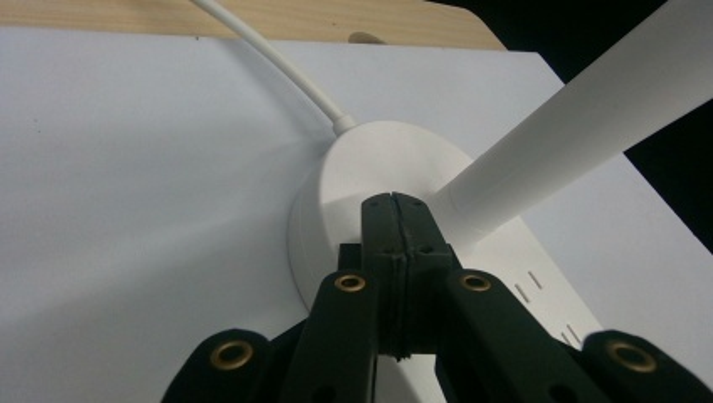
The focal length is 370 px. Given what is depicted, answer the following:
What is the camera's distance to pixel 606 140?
0.087 metres

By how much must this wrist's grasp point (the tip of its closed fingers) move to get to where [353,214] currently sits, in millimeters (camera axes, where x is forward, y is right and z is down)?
(3, -10, -4)

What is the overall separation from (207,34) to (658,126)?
0.206m

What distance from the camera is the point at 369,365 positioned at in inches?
2.03

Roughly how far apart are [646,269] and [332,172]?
278mm

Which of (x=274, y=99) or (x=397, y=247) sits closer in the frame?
(x=397, y=247)

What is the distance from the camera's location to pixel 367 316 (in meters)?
0.061

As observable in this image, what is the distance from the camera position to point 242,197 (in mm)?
135

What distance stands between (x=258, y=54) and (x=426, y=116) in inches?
4.20

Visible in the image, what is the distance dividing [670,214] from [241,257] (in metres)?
0.425

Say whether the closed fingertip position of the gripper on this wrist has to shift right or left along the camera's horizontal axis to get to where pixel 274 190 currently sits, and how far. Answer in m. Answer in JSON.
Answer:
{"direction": "left", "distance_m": 0.042}

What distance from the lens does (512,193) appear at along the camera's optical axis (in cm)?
10.6

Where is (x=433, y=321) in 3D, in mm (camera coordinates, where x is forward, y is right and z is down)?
(77, 16, 25)

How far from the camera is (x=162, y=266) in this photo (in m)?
0.110

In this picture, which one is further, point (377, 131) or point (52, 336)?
point (377, 131)

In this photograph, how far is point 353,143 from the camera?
0.134 meters

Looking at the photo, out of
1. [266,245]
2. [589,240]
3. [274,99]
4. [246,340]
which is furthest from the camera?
[589,240]

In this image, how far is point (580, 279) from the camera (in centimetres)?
22.0

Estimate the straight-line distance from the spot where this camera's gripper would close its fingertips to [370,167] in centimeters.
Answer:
2.7

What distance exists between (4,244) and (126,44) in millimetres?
90

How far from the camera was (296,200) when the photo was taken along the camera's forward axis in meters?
0.133

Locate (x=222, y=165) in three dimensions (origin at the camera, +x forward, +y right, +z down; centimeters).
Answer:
(13.8, -5.1, -1.4)

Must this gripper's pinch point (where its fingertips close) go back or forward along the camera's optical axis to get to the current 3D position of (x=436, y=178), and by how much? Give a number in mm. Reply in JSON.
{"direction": "forward", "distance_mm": 32}

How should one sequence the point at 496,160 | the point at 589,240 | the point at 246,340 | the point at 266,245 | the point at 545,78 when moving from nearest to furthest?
1. the point at 246,340
2. the point at 496,160
3. the point at 266,245
4. the point at 589,240
5. the point at 545,78

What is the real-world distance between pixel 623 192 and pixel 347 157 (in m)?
0.316

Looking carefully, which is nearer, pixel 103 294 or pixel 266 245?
pixel 103 294

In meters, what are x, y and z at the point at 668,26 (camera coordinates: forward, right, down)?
(0.073, 0.062, -0.035)
